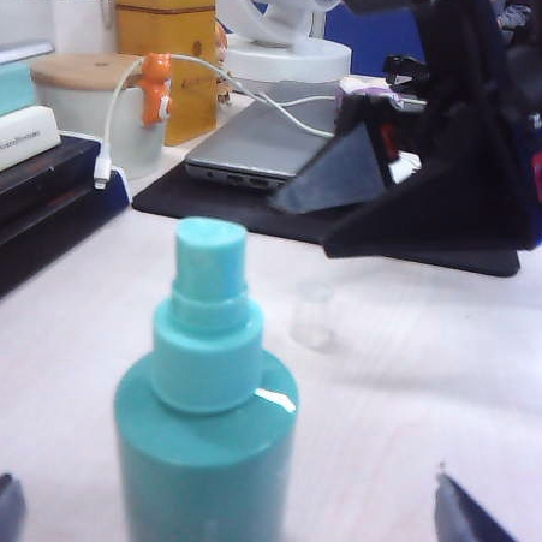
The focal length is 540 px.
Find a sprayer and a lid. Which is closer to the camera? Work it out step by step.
Sprayer: at (208, 430), depth ≈ 12.7 cm
Lid: at (311, 317), depth ≈ 28.5 cm
Compare the depths: 12.7 < 28.5
Answer: sprayer
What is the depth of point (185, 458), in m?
0.123
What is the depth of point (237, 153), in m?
0.425
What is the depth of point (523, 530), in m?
0.188
